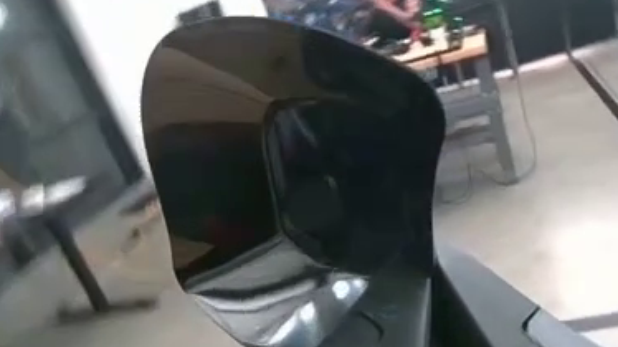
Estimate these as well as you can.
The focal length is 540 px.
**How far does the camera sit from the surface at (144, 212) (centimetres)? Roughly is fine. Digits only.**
464

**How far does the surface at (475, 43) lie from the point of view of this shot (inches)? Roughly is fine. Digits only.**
109

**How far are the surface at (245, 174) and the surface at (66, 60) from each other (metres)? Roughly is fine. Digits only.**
5.38

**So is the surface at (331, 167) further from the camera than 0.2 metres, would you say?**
no

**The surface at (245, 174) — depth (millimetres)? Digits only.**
143

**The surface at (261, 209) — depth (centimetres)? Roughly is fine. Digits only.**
14

